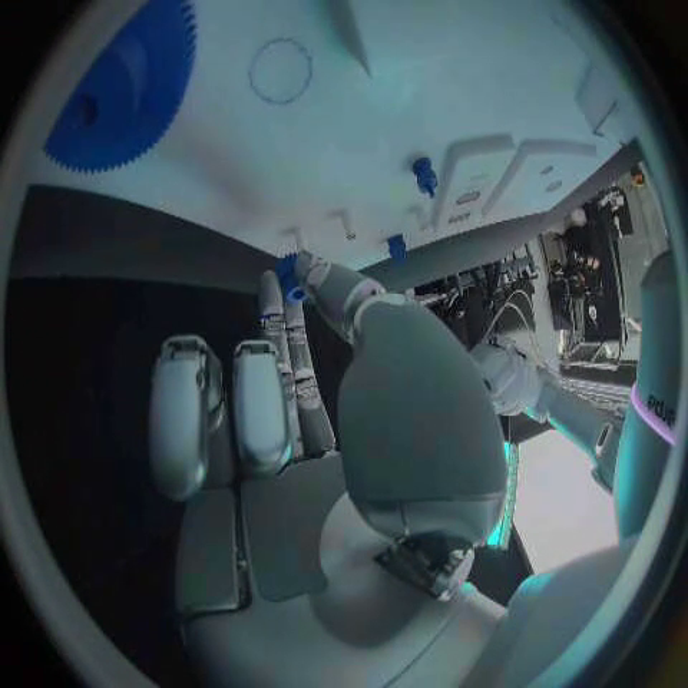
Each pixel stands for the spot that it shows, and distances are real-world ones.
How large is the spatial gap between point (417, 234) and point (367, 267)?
0.335ft

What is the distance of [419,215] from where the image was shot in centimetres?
17.4

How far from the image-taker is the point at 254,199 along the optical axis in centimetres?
10.2

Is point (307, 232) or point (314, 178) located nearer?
point (314, 178)

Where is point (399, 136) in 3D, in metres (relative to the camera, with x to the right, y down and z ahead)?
(0.034, -0.093, 0.082)

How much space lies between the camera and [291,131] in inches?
2.67

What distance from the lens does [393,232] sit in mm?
199

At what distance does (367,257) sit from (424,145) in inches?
6.47

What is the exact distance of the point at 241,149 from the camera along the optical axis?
0.220ft

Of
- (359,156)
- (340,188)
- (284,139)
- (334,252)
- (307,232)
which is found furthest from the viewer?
(334,252)

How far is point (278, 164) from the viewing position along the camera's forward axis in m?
0.083

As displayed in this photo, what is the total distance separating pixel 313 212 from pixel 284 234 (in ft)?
0.100

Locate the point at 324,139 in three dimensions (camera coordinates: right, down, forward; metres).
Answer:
(-0.007, -0.083, 0.077)

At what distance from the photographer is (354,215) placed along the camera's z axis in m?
0.152

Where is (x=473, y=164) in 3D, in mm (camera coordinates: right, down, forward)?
(97, -103, 95)

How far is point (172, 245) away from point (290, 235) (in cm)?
9.9

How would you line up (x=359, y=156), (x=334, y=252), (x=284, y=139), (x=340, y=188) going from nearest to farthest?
(x=284, y=139), (x=359, y=156), (x=340, y=188), (x=334, y=252)

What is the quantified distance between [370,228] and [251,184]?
0.407 feet

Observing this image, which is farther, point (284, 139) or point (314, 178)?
point (314, 178)

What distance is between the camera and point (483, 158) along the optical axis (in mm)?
88

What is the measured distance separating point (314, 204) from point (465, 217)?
6.86 inches

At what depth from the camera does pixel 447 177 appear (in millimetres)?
111

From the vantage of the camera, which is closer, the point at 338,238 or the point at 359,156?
the point at 359,156
